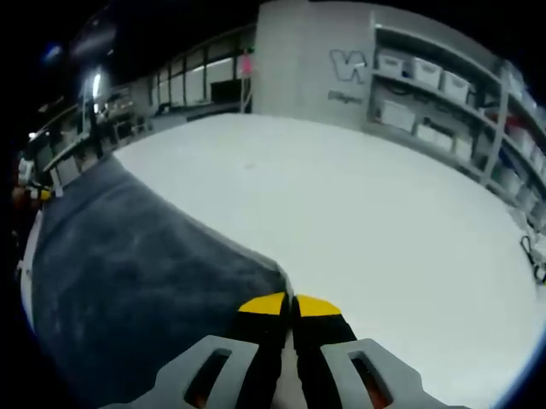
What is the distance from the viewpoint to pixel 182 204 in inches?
7.94

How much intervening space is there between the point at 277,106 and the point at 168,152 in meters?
2.394

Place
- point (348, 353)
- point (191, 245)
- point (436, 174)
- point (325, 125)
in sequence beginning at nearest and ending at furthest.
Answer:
point (348, 353)
point (191, 245)
point (436, 174)
point (325, 125)

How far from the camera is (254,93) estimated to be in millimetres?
2277

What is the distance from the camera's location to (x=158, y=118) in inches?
72.66

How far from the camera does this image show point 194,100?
11.713ft

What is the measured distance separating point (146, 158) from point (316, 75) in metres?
2.426

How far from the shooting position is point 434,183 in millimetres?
319

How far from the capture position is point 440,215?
0.217m

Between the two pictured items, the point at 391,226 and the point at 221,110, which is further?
the point at 221,110

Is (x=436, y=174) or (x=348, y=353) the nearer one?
(x=348, y=353)

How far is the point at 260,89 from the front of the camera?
2.205m

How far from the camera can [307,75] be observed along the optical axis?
75.41 inches

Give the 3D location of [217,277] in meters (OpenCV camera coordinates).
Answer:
(-0.051, 0.049, 0.128)

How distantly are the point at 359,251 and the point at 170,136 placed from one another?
683 millimetres

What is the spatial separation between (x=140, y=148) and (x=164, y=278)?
565 mm

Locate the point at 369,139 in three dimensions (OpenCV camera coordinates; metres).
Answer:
(0.314, -0.271, 0.573)

